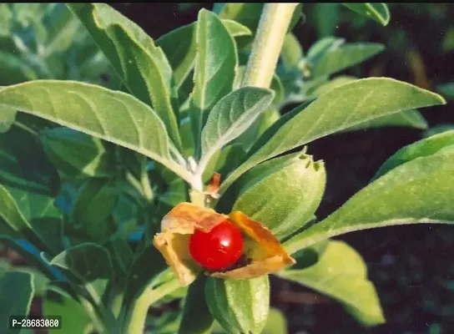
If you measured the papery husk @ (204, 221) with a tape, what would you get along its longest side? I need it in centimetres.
I'd guess 2 centimetres.
